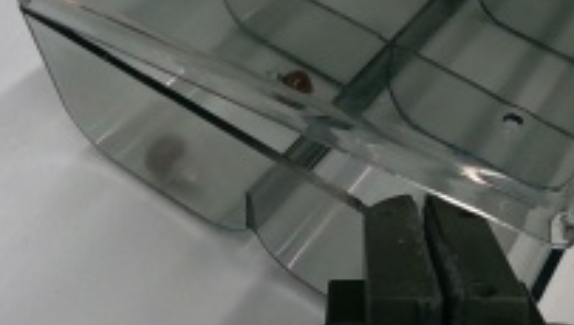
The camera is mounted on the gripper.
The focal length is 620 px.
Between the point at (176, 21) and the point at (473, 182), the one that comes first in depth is the point at (473, 182).
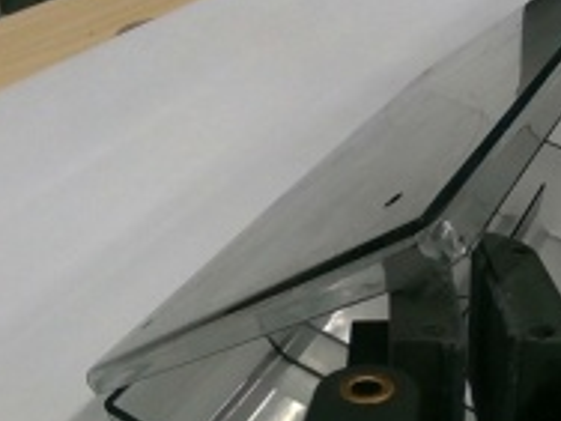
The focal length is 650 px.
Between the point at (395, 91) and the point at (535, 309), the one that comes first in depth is the point at (535, 309).
